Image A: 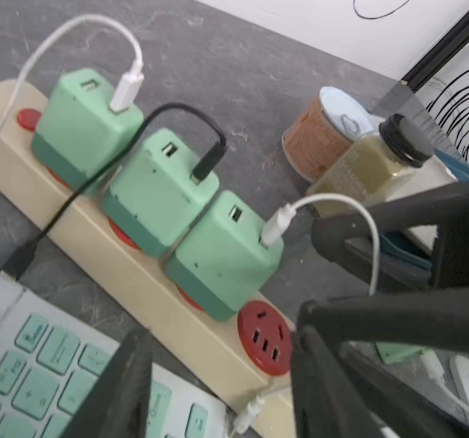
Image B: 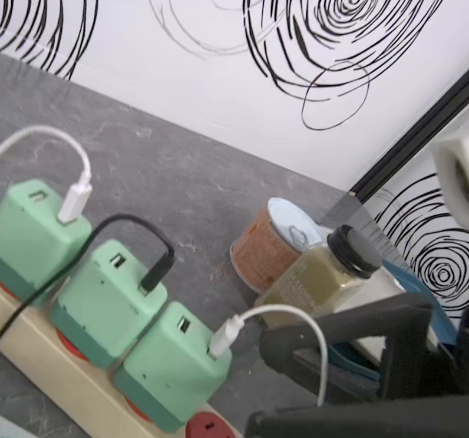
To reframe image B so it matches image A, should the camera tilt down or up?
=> Down.
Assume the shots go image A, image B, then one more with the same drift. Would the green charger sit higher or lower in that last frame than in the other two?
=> Lower.
